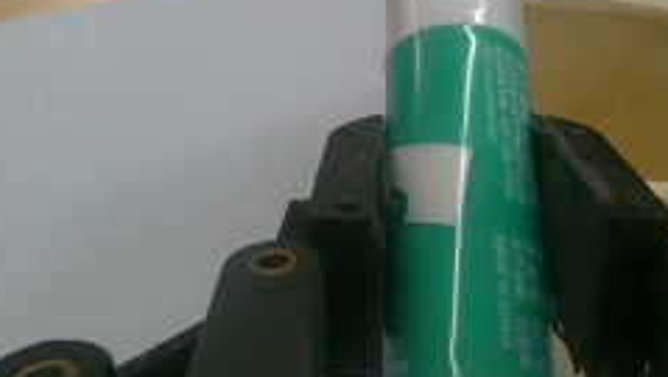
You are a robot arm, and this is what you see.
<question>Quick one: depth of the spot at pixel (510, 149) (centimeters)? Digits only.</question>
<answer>9.7</answer>
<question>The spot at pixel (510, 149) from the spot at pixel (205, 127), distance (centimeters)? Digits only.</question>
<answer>20.7</answer>
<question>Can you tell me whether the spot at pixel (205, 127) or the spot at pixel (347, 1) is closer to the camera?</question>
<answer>spot at pixel (205, 127)</answer>
